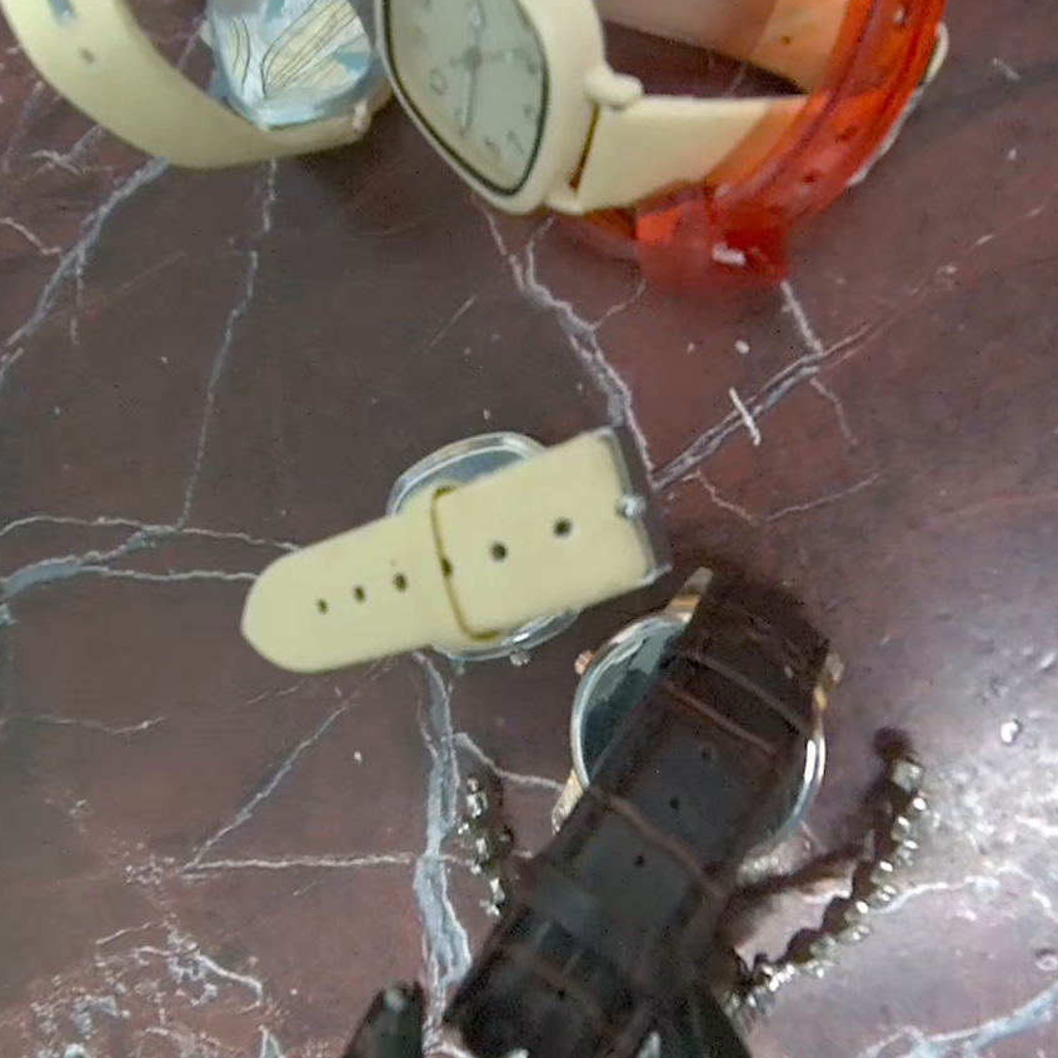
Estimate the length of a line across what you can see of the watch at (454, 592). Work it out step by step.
True span ≈ 1.7 cm
Edge pixels: (420, 491), (474, 651)
Span in the image = √((474 − 420)² + (651 − 491)²) = 169 px
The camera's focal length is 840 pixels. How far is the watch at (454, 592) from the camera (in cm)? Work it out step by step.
Depth = focal length × true span / span in the image = 840 × 1.7 / 169 = 8.4 cm
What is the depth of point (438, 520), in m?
0.087
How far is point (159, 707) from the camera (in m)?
0.172
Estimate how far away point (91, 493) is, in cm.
17.1
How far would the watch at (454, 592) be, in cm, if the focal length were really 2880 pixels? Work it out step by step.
Depth = focal length × true span / span in the image = 2880 × 1.7 / 169 = 29.0 cm
